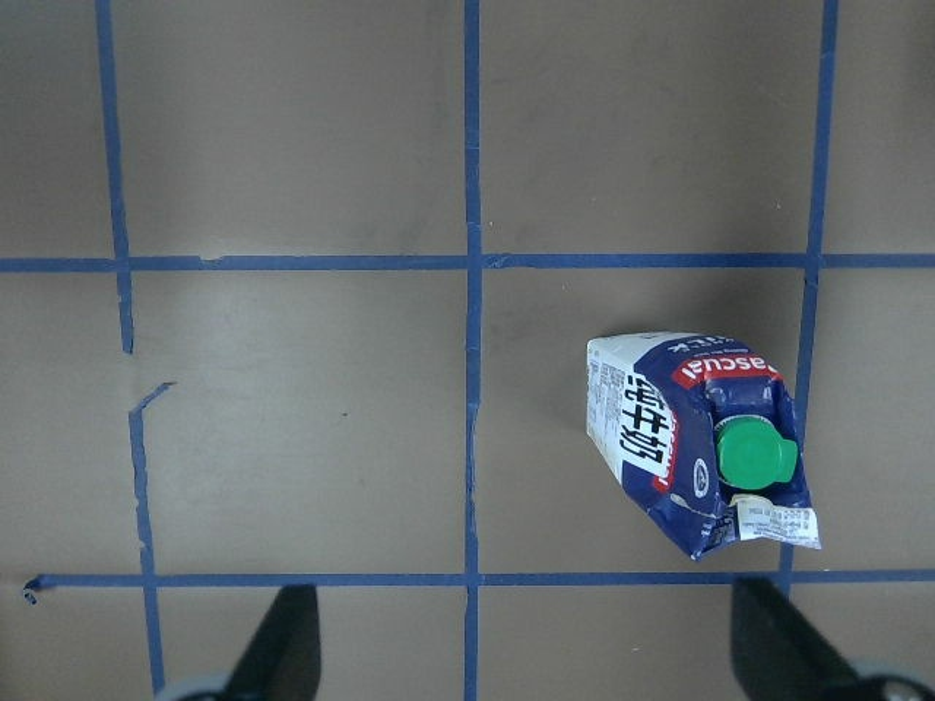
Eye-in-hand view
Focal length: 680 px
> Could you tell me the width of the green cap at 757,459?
3.5 centimeters.
